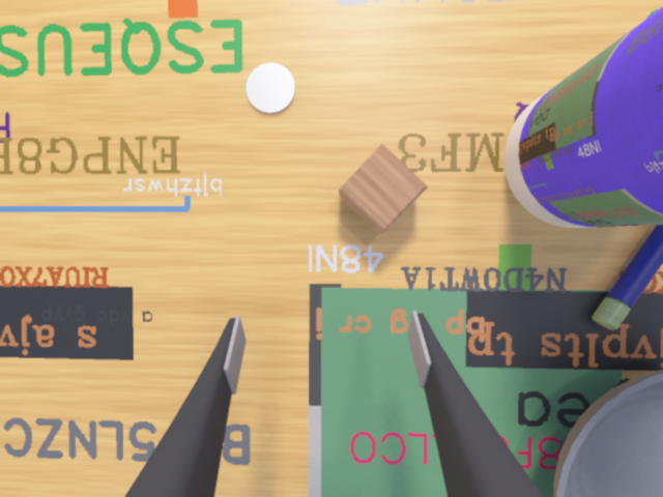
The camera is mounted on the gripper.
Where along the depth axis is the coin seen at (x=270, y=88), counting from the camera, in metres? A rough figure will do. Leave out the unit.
0.18
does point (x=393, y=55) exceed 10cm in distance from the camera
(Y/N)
Y
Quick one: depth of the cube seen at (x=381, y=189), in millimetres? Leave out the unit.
151
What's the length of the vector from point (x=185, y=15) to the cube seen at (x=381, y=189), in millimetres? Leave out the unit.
138
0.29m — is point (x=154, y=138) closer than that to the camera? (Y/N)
Y
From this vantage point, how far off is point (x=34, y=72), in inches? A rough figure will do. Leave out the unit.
7
